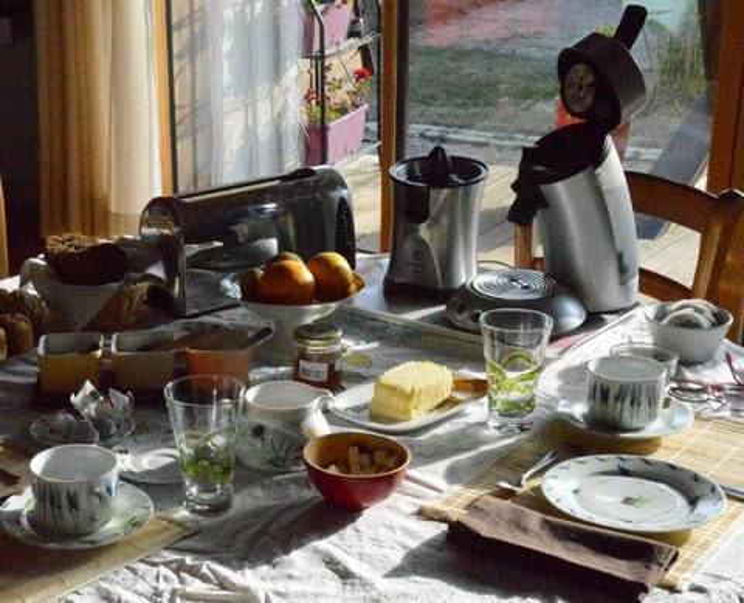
**Question:** depth from camera for the white dinner plate at pixel 633,493
**Answer:** About 2.06 m.

**Question:** Give me the longest visible dimension of the drinking glass at pixel 206,437.
**Answer:** Approximately 0.14 m.

**Question:** Which one is farther, camera-wise: the stainless steel coffee maker at pixel 586,172 or the drinking glass at pixel 206,437?
**Answer:** That would be the stainless steel coffee maker.

